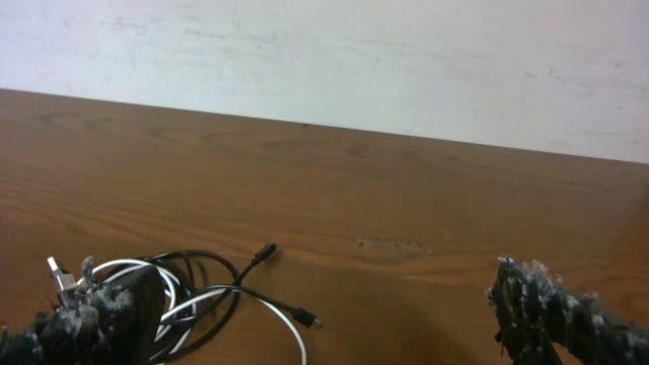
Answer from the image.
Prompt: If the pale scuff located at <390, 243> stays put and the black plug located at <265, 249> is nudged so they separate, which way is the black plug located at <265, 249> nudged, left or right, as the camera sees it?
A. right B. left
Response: B

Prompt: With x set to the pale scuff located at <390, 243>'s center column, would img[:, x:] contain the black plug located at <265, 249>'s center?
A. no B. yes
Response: A

